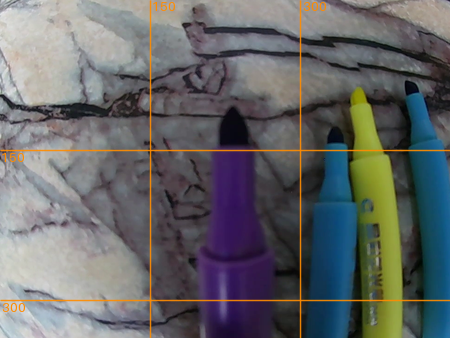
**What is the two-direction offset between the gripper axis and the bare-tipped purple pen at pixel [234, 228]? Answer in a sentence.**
Relative to where the gripper currently aims, the bare-tipped purple pen at pixel [234, 228] lies 3 mm to the left and 53 mm up.

